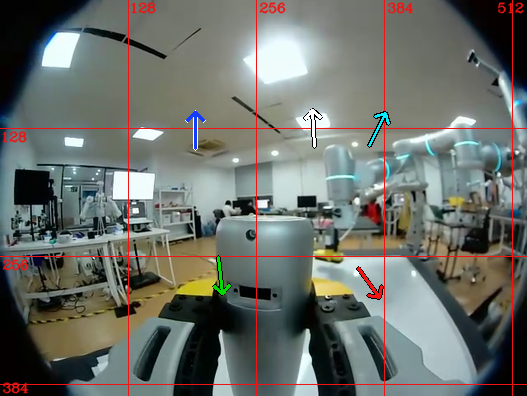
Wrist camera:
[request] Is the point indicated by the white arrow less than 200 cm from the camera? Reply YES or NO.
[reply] NO
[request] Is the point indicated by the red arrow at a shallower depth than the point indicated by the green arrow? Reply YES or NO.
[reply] NO
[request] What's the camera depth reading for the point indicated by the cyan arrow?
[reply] Approx. 244 cm
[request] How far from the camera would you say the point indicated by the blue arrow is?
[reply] Approx. 256 cm
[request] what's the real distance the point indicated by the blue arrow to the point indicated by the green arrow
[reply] Approx. 324 cm
